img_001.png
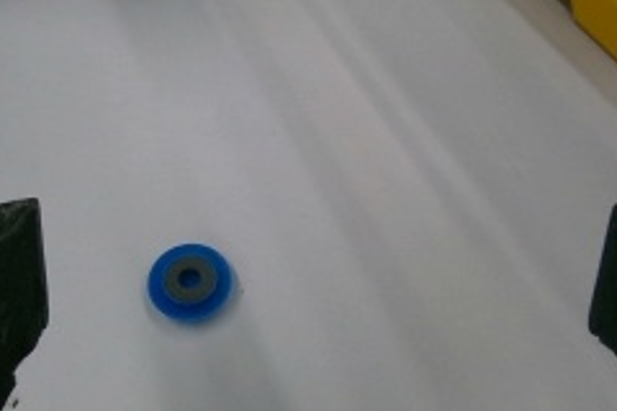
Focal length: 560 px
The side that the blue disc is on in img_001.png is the left.
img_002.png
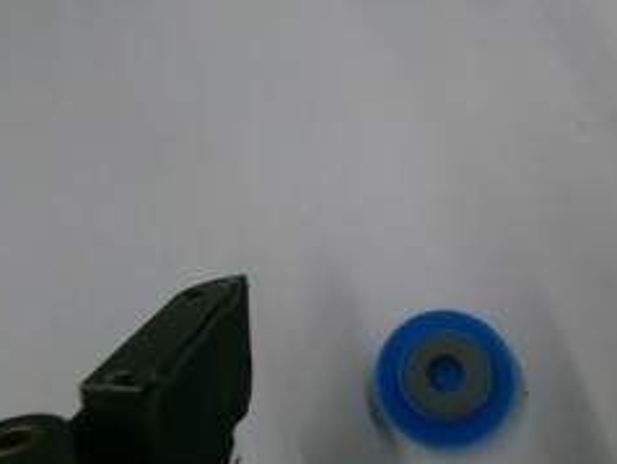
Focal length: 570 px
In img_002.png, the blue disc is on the right.
